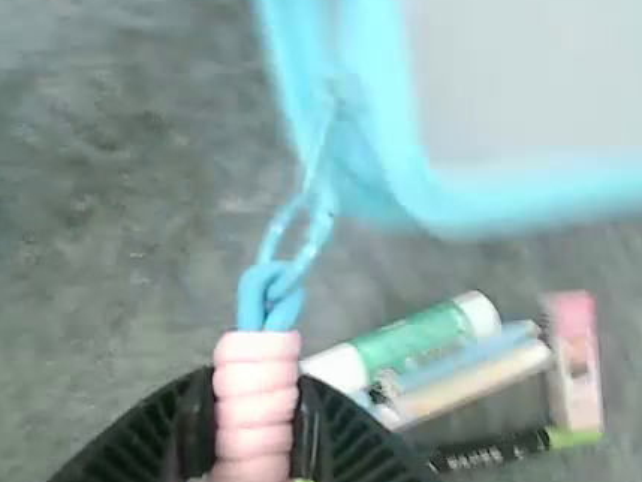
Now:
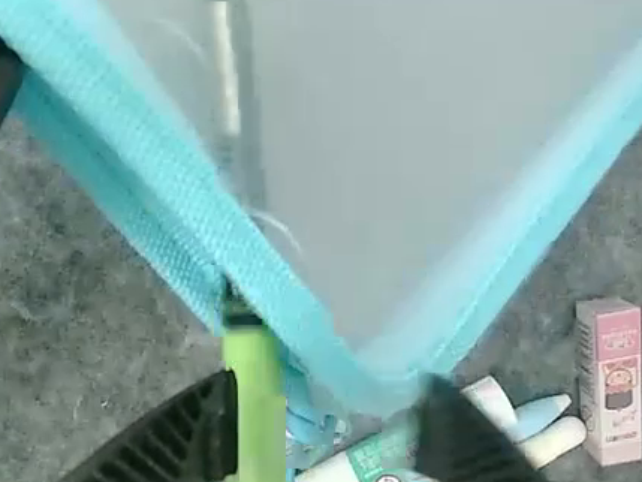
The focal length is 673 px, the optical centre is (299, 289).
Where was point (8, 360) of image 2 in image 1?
[62, 198]
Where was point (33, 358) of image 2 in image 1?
[85, 200]
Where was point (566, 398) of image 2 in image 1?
[537, 326]
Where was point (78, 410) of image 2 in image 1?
[112, 259]
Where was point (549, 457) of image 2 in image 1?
[519, 376]
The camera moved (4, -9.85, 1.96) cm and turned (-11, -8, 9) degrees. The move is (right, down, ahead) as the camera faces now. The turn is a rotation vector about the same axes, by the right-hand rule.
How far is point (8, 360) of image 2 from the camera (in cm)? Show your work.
Same point in image 1: (62, 198)
Lens distortion: small
Corrected for the turn = (62, 198) rotated by (11, 8, -9) degrees = (135, 100)
Disparity in y = 100 - 360 = -260 px
Pixels from centre = 100 - 289 = -189 px
Depth = (focal length × move down - pixels from centre × move ahead) / disparity = (673 × (-9.85) - (-189) × 1.96) / (-260) = (-6629.05 - (-370.44)) / (-260) = -6258.61 / (-260) = 24.1 cm
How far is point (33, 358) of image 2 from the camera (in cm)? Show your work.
Same point in image 1: (85, 200)
Lens distortion: small
Corrected for the turn = (85, 200) rotated by (11, 8, -9) degrees = (157, 98)
Disparity in y = 98 - 358 = -260 px
Pixels from centre = 98 - 289 = -191 px
Depth = (focal length × move down - pixels from centre × move ahead) / disparity = (673 × (-9.85) - (-191) × 1.96) / (-260) = (-6629.05 - (-374.36)) / (-260) = -6254.69 / (-260) = 24.1 cm
